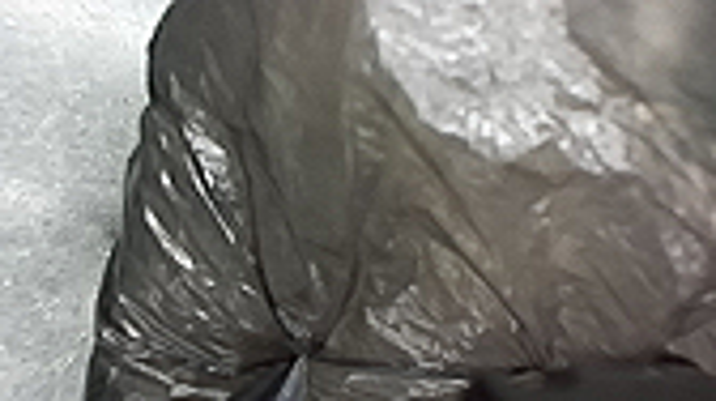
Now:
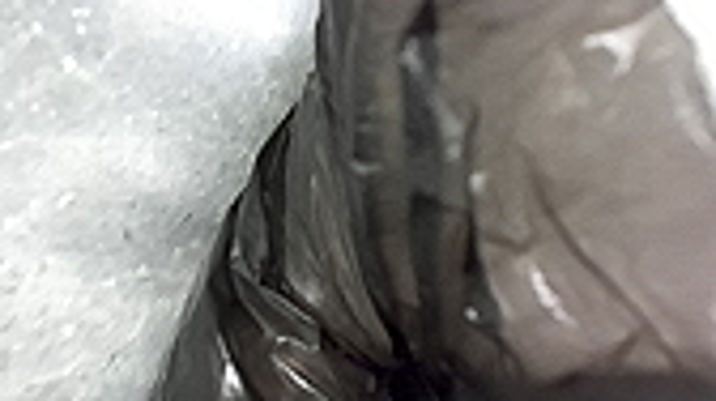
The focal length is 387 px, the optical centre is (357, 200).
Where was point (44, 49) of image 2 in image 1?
out of view
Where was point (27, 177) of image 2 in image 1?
out of view
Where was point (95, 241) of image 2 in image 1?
out of view
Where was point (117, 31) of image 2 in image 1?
out of view
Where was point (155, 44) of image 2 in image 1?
out of view
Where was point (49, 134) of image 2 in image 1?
out of view
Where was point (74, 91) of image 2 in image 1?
out of view
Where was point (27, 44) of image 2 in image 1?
out of view
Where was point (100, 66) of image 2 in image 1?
out of view
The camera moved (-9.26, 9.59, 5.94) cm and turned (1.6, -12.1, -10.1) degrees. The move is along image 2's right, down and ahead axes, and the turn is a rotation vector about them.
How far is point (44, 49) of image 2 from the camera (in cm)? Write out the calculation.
Match in image 1: out of view, so can't triangulate
Estimated depth ≈ 14.0 cm
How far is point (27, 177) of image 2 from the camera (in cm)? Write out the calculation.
Match in image 1: out of view, so can't triangulate
Estimated depth ≈ 14.0 cm
